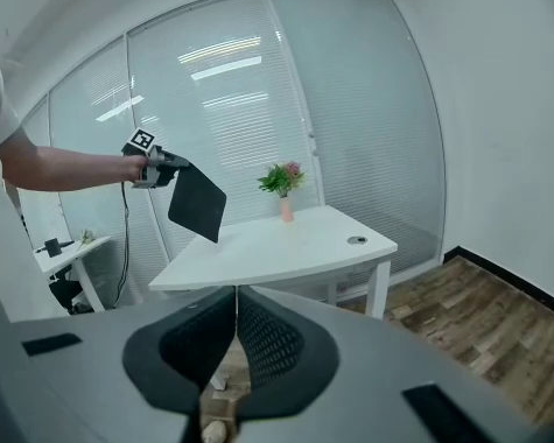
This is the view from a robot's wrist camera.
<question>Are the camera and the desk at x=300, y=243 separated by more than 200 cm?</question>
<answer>No</answer>
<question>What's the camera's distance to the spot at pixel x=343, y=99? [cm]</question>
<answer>97.5 cm</answer>
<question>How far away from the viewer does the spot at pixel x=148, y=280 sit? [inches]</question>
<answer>49.3 in</answer>
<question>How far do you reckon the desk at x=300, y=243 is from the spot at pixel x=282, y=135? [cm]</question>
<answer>67.8 cm</answer>
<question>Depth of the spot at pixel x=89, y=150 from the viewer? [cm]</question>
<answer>88.9 cm</answer>
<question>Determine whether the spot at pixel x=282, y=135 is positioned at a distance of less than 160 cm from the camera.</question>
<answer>Yes</answer>
